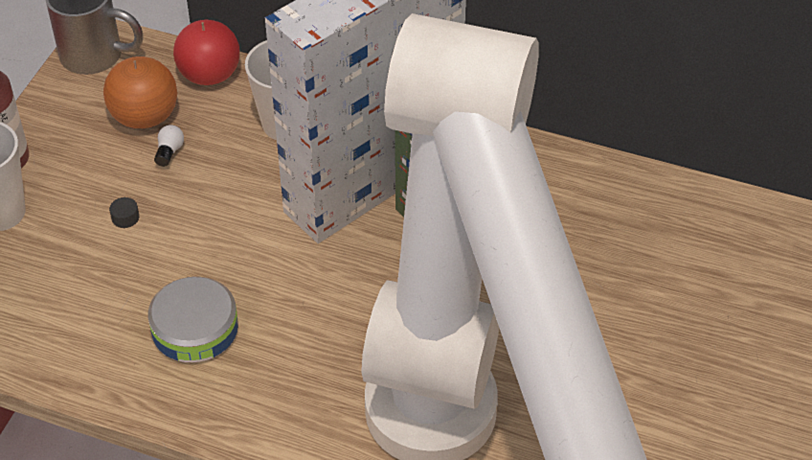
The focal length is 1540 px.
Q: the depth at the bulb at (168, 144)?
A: Around 1.65 metres.
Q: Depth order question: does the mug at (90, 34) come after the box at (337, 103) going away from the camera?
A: Yes.
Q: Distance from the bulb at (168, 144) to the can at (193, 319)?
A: Around 0.25 metres.
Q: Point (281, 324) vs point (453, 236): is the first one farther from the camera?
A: Yes.
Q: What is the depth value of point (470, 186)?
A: Around 1.18 metres.
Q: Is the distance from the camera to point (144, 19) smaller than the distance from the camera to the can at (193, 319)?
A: No.
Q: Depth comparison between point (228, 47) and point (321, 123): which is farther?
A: Point (228, 47).
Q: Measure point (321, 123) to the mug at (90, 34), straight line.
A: Around 0.38 metres.
